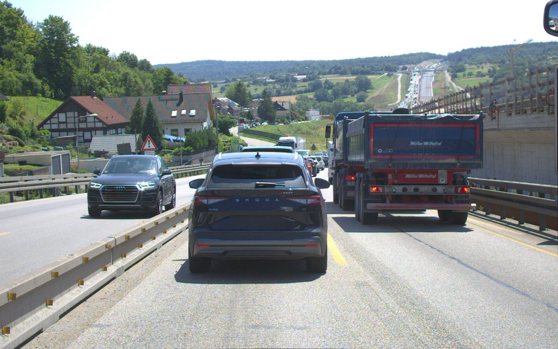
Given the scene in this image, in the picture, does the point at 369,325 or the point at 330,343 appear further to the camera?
the point at 369,325

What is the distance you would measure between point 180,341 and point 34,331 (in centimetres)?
120

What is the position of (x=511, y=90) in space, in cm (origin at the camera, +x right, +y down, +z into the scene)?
(1015, -348, 4314)

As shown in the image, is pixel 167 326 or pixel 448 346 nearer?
pixel 448 346

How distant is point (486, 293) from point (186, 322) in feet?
12.4

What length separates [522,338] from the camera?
27.6ft

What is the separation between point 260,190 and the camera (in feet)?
39.7

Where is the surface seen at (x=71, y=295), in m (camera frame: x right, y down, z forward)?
(-2.07, 1.24, 10.01)

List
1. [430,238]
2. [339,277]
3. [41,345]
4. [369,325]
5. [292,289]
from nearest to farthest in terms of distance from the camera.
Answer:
[41,345]
[369,325]
[292,289]
[339,277]
[430,238]

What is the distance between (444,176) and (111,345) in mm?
14216

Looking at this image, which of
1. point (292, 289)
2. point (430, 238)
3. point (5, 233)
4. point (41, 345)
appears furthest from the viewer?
point (5, 233)

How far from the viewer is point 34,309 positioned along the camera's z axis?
849cm

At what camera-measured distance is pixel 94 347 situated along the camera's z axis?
26.4ft

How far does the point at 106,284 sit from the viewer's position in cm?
1142

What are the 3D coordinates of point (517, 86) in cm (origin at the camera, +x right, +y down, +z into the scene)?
(1015, -353, 4201)

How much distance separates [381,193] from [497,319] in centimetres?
1207

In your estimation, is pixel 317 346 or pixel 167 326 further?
pixel 167 326

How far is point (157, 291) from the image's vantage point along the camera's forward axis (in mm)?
11351

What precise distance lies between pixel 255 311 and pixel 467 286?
3.14m

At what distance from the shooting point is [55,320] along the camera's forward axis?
899 cm

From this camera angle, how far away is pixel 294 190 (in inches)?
477

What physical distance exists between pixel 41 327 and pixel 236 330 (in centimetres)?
168

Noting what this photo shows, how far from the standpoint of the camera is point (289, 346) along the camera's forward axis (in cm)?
813
